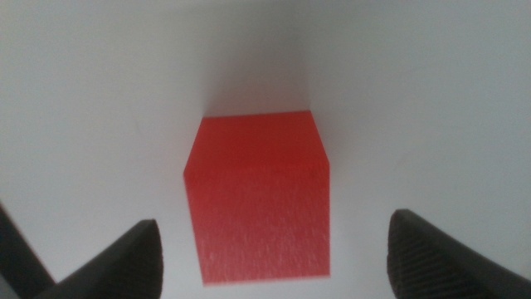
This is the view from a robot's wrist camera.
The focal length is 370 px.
<question>Tell me how wide the red cube at (259, 198) is. A rough figure will do.</question>
<answer>~2 inches</answer>
<question>Measure longest side of the red cube at (259, 198). A rough figure will do.</question>
<answer>~3 inches</answer>
